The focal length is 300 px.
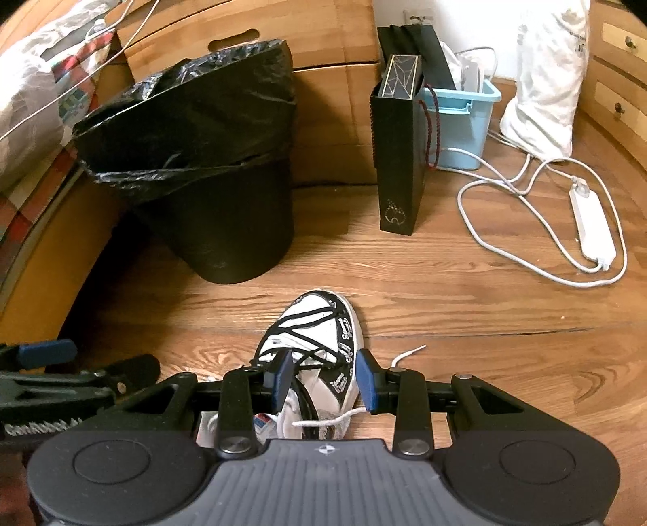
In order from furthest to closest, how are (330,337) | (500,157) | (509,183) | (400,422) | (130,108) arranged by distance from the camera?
1. (500,157)
2. (509,183)
3. (330,337)
4. (130,108)
5. (400,422)

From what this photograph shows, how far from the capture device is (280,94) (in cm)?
25.5

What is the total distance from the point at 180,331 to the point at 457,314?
38.5 centimetres

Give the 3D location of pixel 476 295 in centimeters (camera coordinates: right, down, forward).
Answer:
(20.5, 1.3, 36.6)

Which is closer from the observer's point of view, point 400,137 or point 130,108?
point 130,108

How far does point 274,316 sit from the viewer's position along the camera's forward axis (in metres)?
0.395

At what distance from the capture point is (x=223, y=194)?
0.300 m

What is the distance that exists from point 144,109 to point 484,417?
28.4 cm

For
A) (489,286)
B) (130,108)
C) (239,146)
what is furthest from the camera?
(489,286)

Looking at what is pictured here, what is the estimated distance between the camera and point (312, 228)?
490mm

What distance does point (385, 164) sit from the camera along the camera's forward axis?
1.191 ft

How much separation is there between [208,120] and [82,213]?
0.311 m

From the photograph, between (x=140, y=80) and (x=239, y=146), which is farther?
(x=140, y=80)

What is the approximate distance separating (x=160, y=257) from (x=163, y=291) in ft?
0.316

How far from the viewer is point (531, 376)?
0.285 metres

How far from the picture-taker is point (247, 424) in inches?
2.50

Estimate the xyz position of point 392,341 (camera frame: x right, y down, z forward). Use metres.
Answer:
(0.082, 0.066, 0.349)

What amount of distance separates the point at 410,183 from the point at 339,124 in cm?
17.9

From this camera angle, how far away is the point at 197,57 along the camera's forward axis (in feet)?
1.155

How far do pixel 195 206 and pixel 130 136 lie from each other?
11.4 centimetres

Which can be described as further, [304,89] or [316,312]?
[304,89]

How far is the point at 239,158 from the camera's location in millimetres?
259

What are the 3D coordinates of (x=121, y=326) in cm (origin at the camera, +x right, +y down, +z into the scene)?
(-34.4, 6.9, 42.2)
